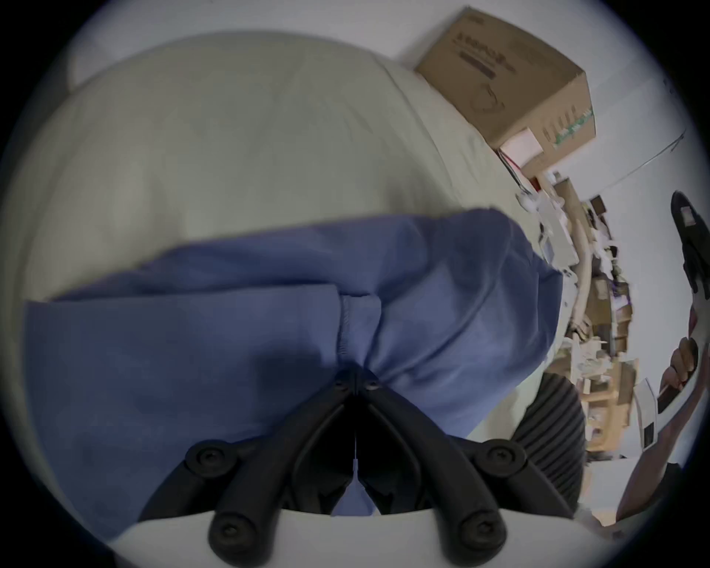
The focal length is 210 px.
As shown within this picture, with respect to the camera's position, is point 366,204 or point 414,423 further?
point 366,204

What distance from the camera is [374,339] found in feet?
0.428

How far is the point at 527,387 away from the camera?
20.2 centimetres

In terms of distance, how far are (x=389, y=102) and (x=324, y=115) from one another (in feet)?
0.496

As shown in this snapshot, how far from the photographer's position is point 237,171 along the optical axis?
0.375 ft

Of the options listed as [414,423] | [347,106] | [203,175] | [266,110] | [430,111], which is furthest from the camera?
[430,111]

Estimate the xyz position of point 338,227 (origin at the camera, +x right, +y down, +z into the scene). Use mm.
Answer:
(-11, -38, 138)

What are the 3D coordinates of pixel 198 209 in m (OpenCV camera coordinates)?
(-0.095, -0.046, 0.098)

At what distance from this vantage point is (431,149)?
0.224 metres

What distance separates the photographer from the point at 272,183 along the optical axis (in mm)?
123

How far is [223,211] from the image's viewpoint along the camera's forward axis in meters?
0.106

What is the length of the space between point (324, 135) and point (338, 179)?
56mm

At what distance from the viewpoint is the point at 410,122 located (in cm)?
23.3

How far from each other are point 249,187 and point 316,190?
0.046 m

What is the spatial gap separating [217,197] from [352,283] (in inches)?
4.06

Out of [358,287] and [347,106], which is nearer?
[358,287]

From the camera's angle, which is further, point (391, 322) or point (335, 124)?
point (335, 124)

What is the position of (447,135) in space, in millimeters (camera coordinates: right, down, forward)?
(157, -254, 277)

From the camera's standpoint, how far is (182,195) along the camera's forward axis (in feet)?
0.309

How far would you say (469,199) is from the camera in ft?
0.731

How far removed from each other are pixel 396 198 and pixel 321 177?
2.58 inches

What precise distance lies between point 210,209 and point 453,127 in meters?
0.452

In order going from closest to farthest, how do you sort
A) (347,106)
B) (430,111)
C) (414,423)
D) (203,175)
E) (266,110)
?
(414,423) < (203,175) < (266,110) < (347,106) < (430,111)
